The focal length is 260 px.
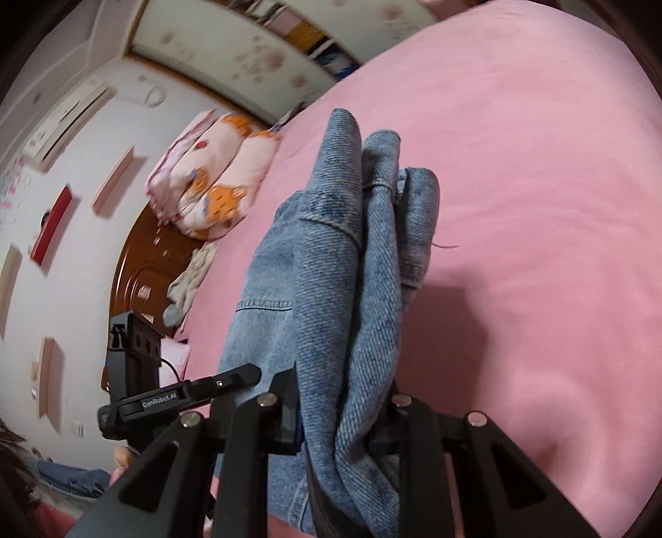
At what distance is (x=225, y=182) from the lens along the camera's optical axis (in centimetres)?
108.8

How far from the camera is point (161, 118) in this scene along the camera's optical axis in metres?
1.335

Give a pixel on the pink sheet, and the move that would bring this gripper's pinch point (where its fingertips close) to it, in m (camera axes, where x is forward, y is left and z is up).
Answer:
(538,207), offset (0.086, -0.243, 0.128)

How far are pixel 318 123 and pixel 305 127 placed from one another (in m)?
0.142

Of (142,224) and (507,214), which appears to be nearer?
(507,214)

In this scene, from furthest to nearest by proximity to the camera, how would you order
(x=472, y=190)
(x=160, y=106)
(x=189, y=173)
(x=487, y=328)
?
(x=160, y=106), (x=189, y=173), (x=472, y=190), (x=487, y=328)

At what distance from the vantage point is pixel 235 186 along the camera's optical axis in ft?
3.551

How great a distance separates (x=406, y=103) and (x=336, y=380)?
2.266ft

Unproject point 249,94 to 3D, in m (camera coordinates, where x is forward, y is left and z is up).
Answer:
(1.655, 0.716, 1.650)

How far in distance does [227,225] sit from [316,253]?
1256 millimetres

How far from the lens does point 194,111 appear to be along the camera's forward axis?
1.524 m

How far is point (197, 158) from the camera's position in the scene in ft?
3.301

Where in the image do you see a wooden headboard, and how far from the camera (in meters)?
(137, 282), 1.127 meters

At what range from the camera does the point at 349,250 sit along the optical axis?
0.280 feet

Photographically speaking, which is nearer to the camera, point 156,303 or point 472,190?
point 472,190

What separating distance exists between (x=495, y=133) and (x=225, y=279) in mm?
960

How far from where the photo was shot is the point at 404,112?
500 millimetres

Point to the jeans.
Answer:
[344,290]

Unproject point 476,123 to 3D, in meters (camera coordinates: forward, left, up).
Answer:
(0.325, -0.252, 0.282)

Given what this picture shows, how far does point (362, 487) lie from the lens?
0.068 meters
